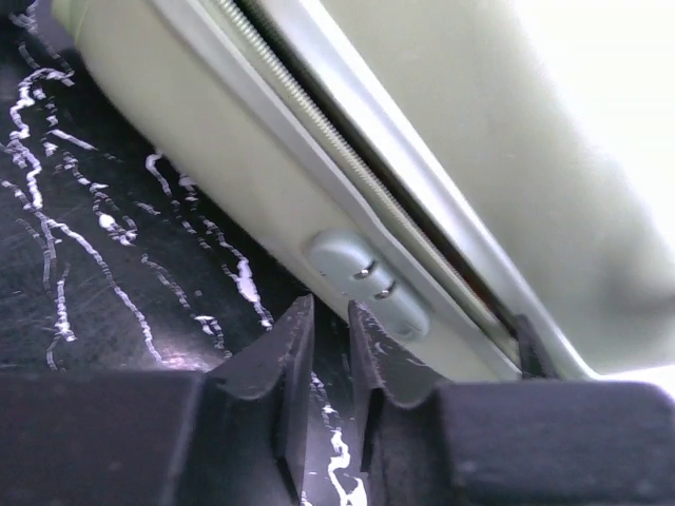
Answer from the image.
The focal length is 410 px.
the luggage at pixel (454, 166) L-R distance from jaws:
5 cm to the right.
the luggage at pixel (454, 166) approach depth from the jaw tips:
6 cm.
